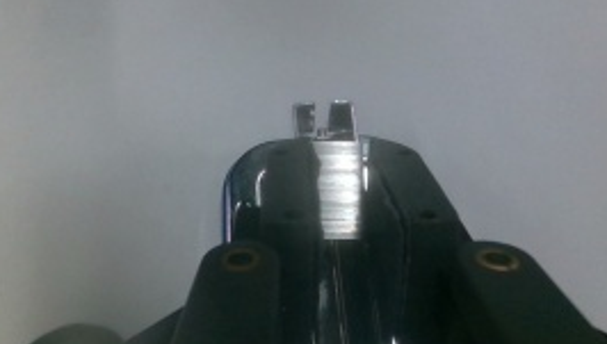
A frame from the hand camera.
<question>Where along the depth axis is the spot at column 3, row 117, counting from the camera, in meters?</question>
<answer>That's 0.165 m.</answer>
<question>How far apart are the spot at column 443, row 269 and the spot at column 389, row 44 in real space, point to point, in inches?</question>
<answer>~4.7 in</answer>
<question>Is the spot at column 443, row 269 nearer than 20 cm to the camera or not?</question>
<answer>yes</answer>
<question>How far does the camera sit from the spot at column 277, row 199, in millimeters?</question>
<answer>Somewhere near 86 mm.</answer>
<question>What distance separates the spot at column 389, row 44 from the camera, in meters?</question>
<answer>The spot at column 389, row 44 sits about 0.180 m away.</answer>
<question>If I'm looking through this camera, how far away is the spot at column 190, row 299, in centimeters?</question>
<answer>6.5 cm from the camera.</answer>
